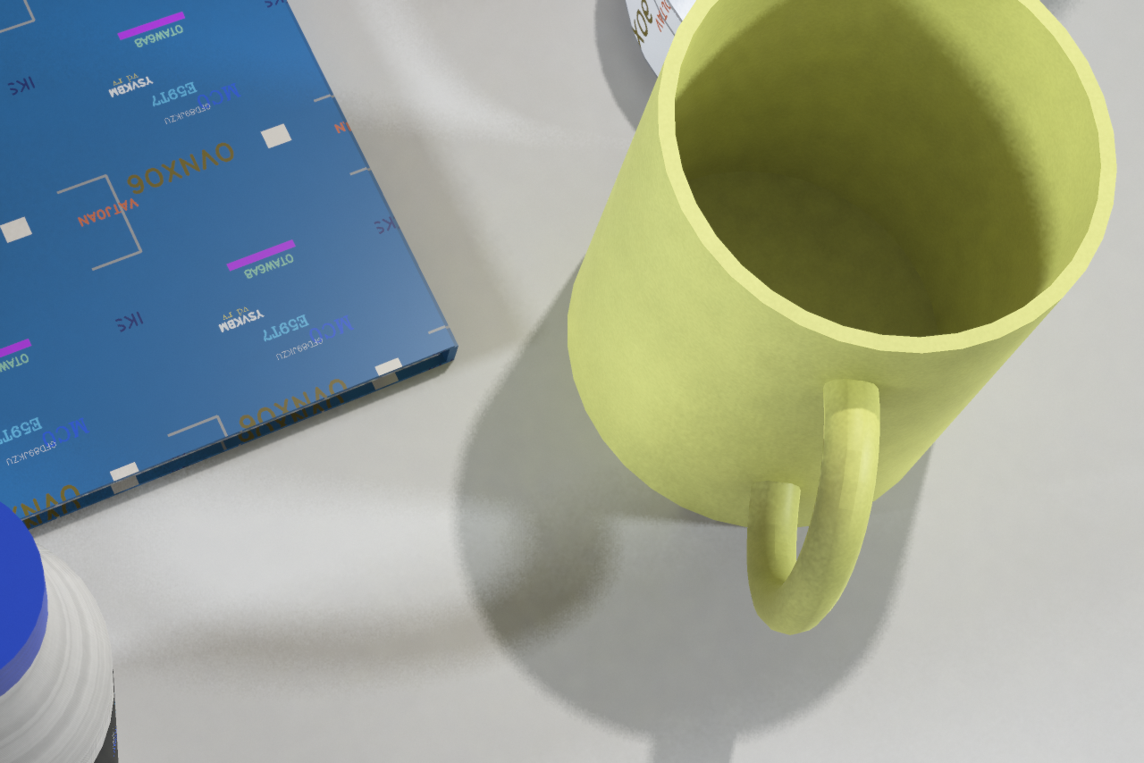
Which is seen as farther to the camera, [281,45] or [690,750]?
[281,45]

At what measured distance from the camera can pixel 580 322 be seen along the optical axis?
19.93 inches

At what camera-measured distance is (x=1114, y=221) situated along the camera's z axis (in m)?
0.554

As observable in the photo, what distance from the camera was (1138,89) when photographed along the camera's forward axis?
56.8 centimetres

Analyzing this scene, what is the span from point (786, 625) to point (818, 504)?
0.110 ft

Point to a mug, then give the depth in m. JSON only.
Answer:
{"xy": [851, 224], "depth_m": 0.538}

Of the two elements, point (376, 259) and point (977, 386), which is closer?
point (977, 386)

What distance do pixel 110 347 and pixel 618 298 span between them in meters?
0.106

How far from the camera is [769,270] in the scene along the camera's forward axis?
53.1 centimetres

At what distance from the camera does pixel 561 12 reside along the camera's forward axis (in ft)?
1.807

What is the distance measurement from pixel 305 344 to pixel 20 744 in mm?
162

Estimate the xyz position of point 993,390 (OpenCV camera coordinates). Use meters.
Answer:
(0.093, 0.002, 0.534)

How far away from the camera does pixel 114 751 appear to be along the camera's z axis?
41.4cm

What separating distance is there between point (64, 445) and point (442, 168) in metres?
0.105

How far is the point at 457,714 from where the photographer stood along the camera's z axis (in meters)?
0.489

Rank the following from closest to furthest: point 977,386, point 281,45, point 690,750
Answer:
point 977,386, point 690,750, point 281,45

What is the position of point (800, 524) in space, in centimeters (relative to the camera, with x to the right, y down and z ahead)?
(4.8, 3.0, 51.3)

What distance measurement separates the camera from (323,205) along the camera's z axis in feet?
1.686
